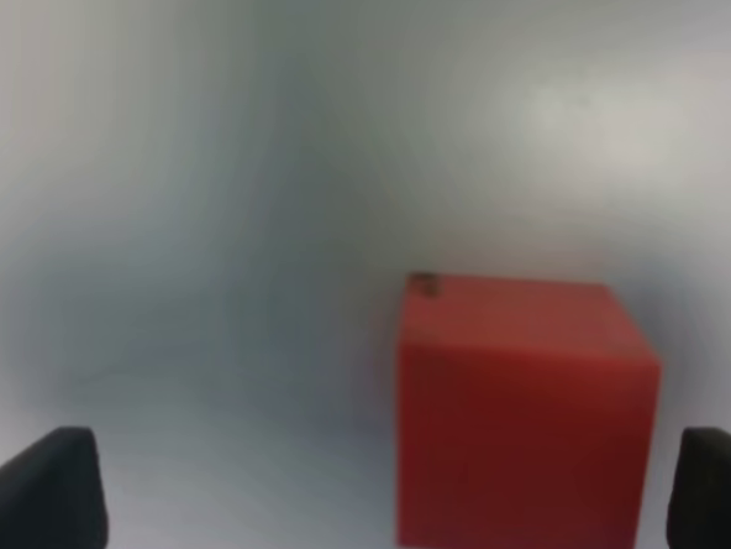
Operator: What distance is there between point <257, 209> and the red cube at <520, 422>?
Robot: Somewhere around 6.7 cm.
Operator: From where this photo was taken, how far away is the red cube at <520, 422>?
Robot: 11.7 cm from the camera.
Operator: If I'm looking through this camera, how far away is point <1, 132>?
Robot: It's roughly 15.5 cm from the lens.
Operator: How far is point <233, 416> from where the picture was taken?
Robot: I'd estimate 16.5 cm.
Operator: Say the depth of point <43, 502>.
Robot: Depth: 10.3 cm.
